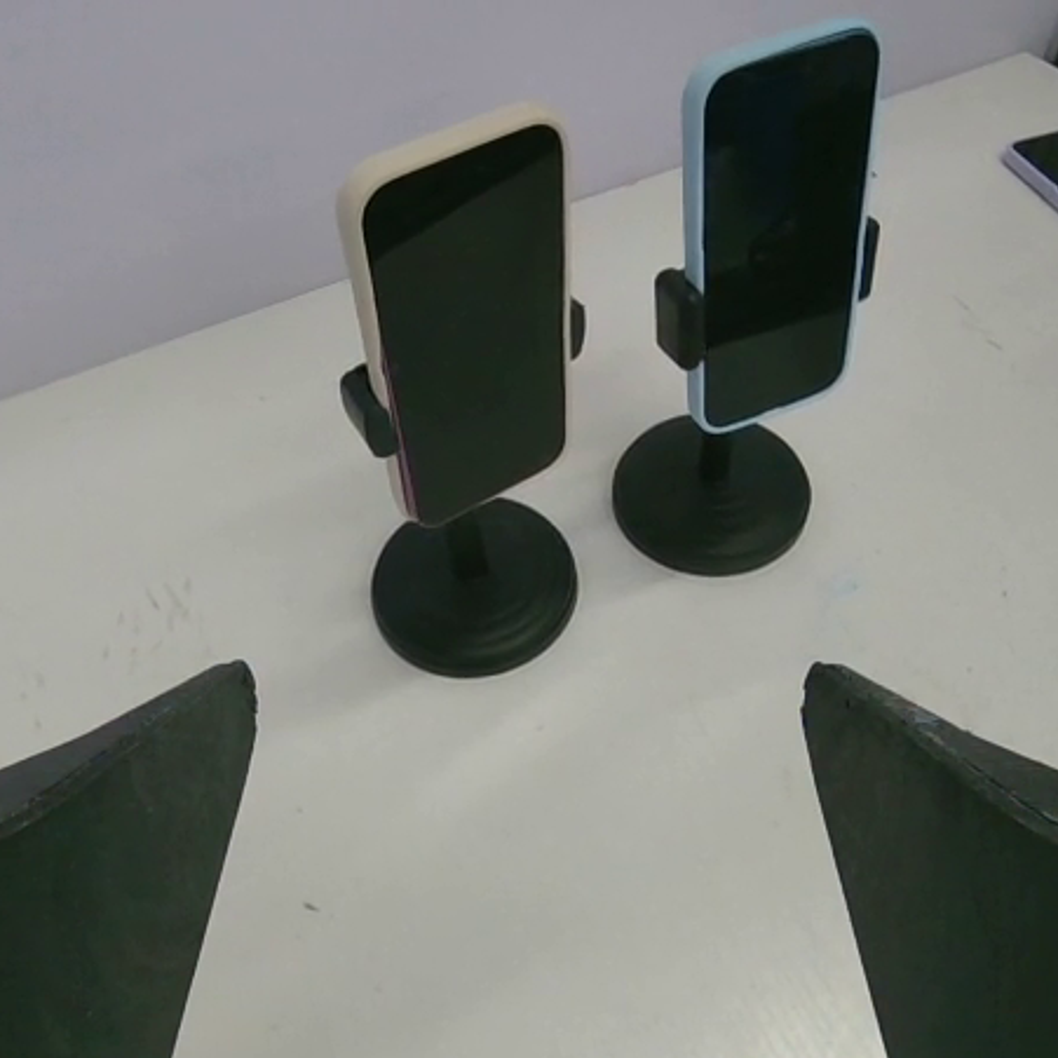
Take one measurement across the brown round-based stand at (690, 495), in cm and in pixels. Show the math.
Real size ≈ 11.0 cm
Endpoints: (613, 485), (808, 511)
Size in the image = √((808 - 613)² + (511 - 485)²) = 197 px
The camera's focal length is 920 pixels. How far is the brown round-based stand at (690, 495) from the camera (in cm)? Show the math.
Distance from the camera = focal length · real size / size in the image = 920 · 11.0 / 197 = 51.4 cm
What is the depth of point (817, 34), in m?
0.300
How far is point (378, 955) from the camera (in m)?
0.398
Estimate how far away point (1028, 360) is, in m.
0.583
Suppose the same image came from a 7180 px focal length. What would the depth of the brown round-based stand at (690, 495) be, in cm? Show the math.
Distance from the camera = focal length · real size / size in the image = 7180 · 11.0 / 197 = 400.9 cm
